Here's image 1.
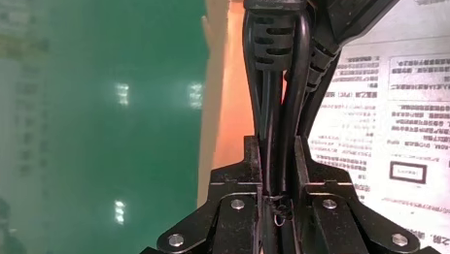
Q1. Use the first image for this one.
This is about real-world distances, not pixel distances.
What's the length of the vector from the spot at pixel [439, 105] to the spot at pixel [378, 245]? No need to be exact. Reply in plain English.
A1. 6 inches

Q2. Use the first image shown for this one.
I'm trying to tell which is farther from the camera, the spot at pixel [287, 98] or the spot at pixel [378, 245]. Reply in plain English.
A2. the spot at pixel [287, 98]

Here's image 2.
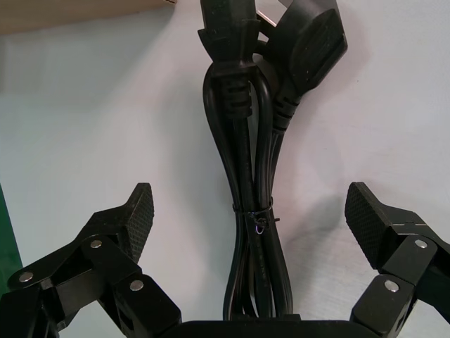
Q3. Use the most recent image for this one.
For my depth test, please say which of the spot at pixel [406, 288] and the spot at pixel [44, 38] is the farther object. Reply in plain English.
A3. The spot at pixel [44, 38] is the farther one.

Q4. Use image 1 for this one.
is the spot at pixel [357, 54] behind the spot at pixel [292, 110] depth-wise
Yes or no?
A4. Yes

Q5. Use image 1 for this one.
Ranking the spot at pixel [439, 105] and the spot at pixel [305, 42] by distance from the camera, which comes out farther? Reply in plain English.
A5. The farther one is the spot at pixel [439, 105].

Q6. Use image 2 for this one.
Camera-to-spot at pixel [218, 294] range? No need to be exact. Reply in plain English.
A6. Estimated at 9 inches.

